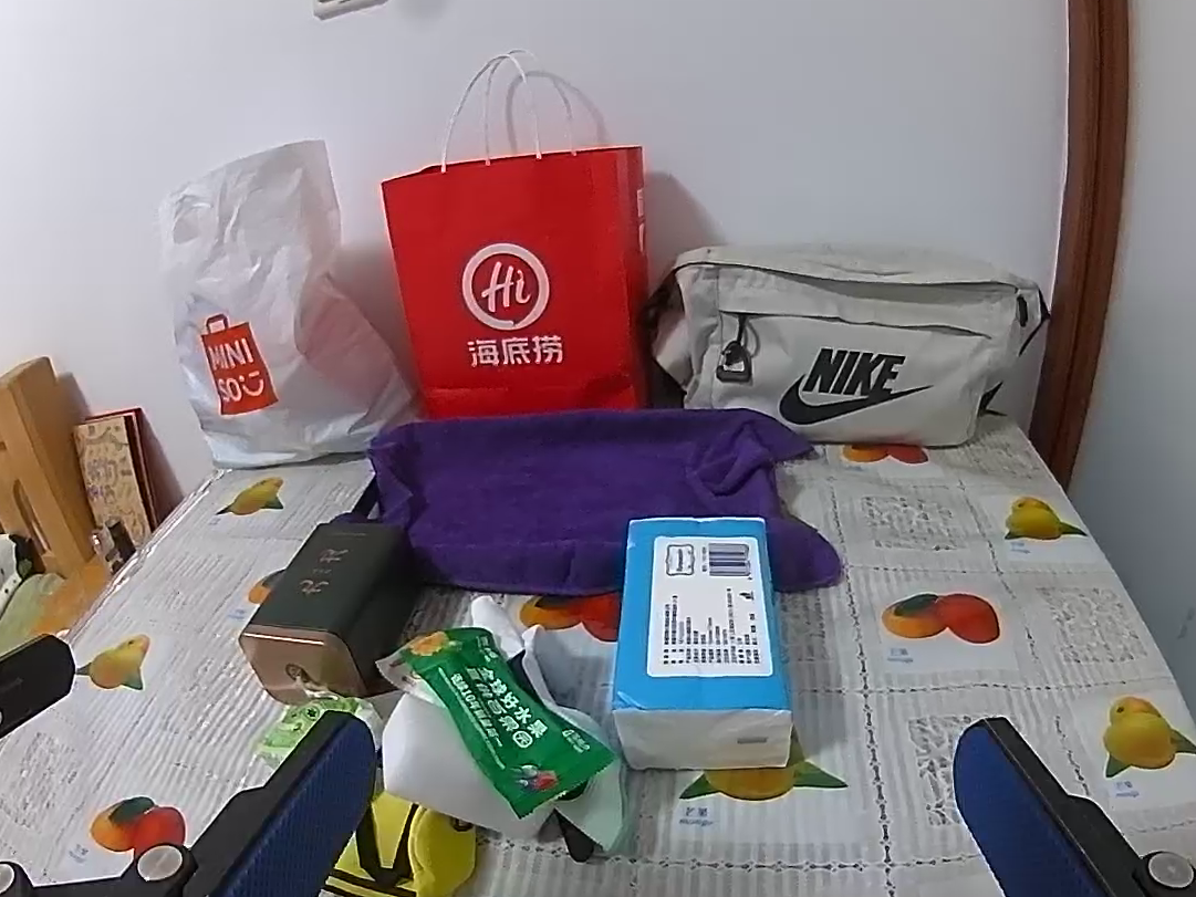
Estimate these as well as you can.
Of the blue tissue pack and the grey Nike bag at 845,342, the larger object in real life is the grey Nike bag.
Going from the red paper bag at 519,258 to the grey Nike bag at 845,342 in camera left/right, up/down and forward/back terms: 296 mm right, 77 mm down and 11 mm forward.
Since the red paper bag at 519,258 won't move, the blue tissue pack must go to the left in the image to meet it.
